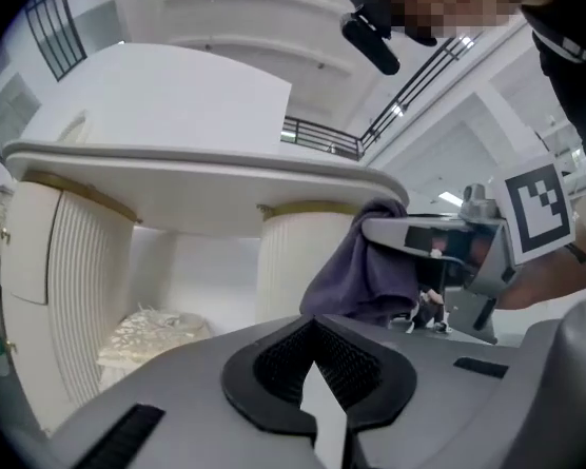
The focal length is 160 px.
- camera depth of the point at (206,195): 26.9 cm
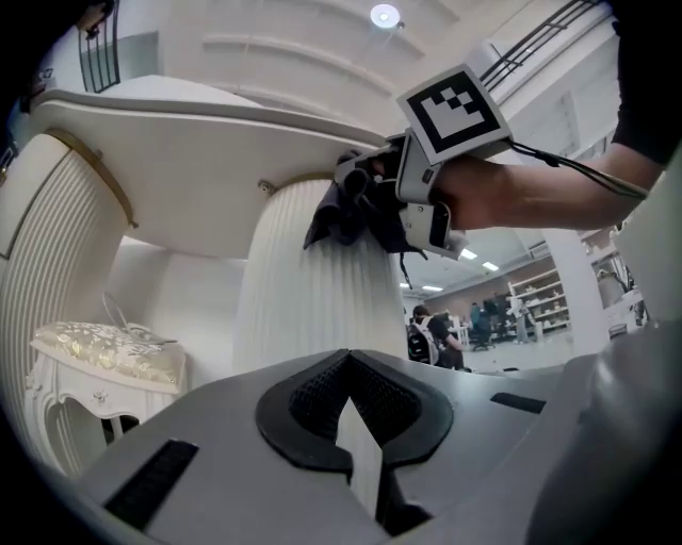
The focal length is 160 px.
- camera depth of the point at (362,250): 19.7 cm
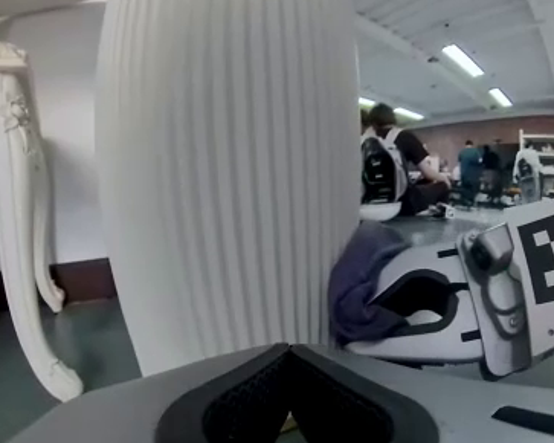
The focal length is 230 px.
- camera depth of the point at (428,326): 13.0 cm
